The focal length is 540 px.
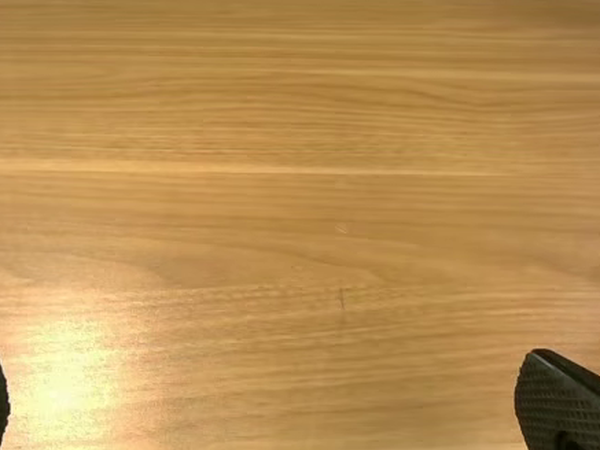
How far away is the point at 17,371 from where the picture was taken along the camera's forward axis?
20.8 centimetres

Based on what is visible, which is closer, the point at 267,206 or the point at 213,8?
the point at 267,206

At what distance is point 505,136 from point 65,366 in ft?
0.981

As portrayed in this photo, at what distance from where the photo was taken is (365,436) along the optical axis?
8.40 inches

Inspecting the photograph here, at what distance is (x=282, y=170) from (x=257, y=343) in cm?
11.3

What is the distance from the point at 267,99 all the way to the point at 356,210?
0.111 metres

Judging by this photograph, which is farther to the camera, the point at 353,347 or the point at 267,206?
the point at 267,206

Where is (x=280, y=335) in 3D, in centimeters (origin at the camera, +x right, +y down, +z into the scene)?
(-0.9, 4.8, 23.8)

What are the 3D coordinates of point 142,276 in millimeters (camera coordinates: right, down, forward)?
(-74, 24, 247)

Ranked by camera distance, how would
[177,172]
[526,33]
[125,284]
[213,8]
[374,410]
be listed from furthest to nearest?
1. [526,33]
2. [213,8]
3. [177,172]
4. [125,284]
5. [374,410]

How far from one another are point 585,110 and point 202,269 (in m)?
0.308

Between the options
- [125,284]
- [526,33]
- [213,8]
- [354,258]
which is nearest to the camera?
[125,284]

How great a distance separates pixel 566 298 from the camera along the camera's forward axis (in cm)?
27.6

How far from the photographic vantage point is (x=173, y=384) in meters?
0.215

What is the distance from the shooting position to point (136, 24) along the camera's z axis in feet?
1.322

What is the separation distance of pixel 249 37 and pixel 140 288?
0.805 ft

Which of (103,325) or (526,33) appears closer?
(103,325)

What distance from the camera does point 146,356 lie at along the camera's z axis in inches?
8.71

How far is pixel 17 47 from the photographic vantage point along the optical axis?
0.361 meters

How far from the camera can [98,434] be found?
0.197 metres

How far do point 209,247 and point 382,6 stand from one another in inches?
12.57

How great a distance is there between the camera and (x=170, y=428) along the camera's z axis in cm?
20.3

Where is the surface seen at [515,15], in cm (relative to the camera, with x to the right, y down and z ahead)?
(19.6, -19.1, 49.6)
